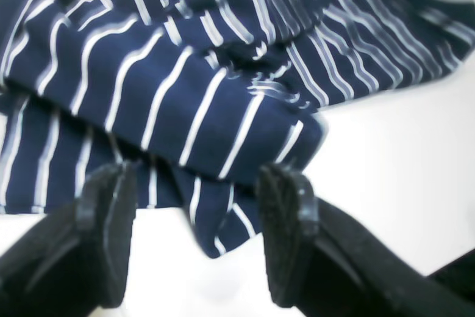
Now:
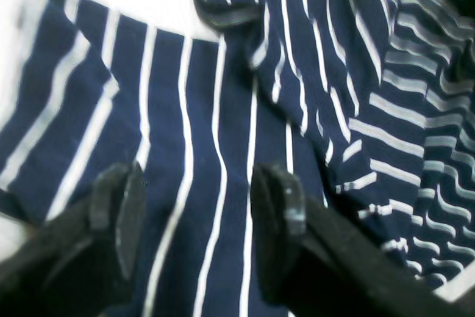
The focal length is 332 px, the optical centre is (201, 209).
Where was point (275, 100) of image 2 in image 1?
moved
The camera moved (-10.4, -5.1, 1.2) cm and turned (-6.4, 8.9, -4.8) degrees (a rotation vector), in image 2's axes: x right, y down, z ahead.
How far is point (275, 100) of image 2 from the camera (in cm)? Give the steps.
Match in image 1: it moved, so can't triangulate
Depth ≈ 21.8 cm
